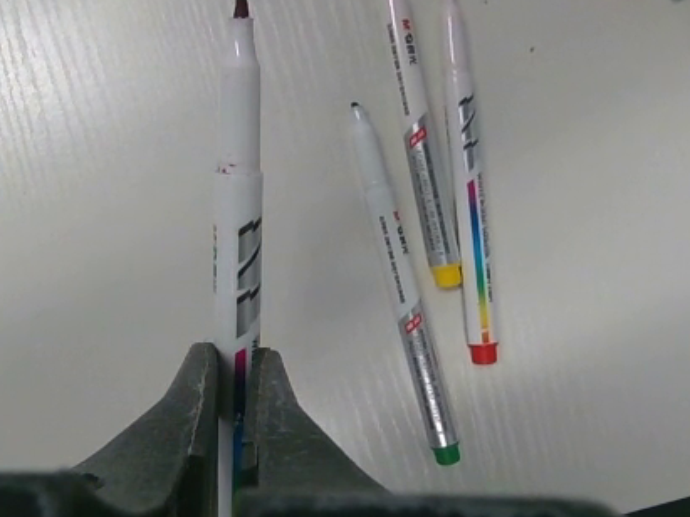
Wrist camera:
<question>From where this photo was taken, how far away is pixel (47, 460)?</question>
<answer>220 millimeters</answer>
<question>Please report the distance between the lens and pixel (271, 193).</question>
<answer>226 millimeters</answer>
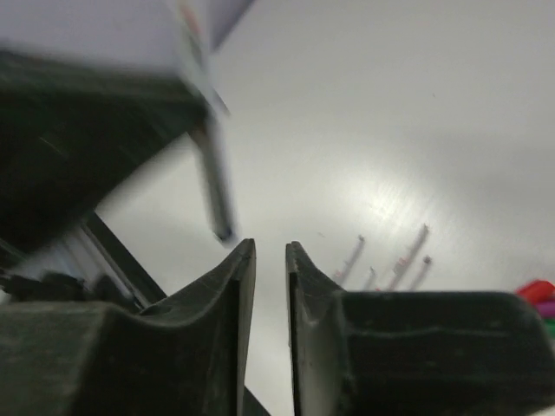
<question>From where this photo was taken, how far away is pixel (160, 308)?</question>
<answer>75 millimeters</answer>
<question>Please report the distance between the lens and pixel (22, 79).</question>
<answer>96 millimeters</answer>
